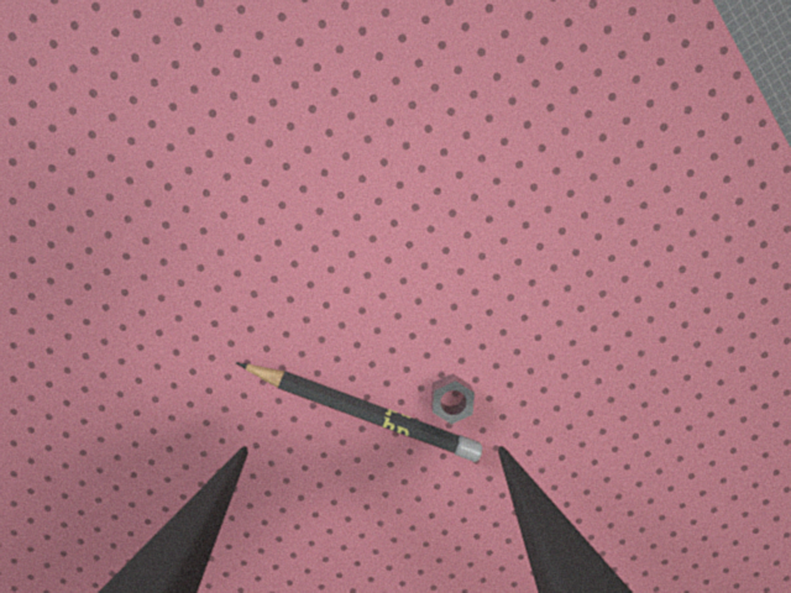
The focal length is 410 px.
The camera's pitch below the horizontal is 80°.
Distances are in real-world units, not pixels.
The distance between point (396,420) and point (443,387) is 2 centimeters.
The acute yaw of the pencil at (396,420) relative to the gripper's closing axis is 21°.
